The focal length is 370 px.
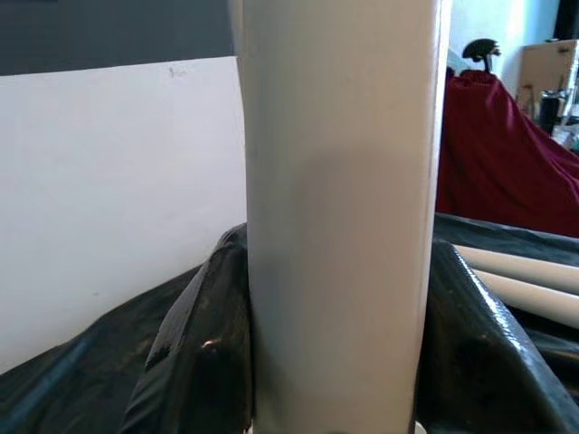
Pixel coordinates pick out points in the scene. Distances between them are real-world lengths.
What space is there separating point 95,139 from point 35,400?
30.3 centimetres

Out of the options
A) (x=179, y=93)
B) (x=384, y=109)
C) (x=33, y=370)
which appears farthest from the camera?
(x=179, y=93)

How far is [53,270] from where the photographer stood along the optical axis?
0.445 m

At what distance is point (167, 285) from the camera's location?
22.08 inches

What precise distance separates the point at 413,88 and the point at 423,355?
0.045 metres

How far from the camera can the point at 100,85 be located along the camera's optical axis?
46.2 centimetres

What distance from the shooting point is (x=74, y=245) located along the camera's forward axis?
46.1cm

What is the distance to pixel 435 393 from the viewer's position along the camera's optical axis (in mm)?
61

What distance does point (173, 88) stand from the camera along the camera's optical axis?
21.06 inches

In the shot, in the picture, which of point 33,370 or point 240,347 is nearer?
point 240,347

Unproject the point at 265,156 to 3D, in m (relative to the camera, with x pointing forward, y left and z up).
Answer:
(0.061, 0.005, 0.010)

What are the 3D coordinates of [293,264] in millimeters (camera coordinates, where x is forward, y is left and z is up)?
(60, 0, -8)

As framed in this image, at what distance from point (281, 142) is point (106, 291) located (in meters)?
0.515

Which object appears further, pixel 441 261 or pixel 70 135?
pixel 70 135

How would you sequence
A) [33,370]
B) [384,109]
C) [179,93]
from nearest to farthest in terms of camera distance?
[384,109]
[33,370]
[179,93]

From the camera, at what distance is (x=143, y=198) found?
0.523 meters

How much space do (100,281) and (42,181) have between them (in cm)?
14.7

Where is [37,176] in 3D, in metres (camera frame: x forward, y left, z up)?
(0.422, 0.296, 0.048)

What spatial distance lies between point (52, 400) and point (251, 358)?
0.447 meters

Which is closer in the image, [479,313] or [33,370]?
[479,313]

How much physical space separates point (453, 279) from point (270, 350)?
0.034 meters

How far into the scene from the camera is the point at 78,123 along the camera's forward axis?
447mm

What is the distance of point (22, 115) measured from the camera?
0.404m
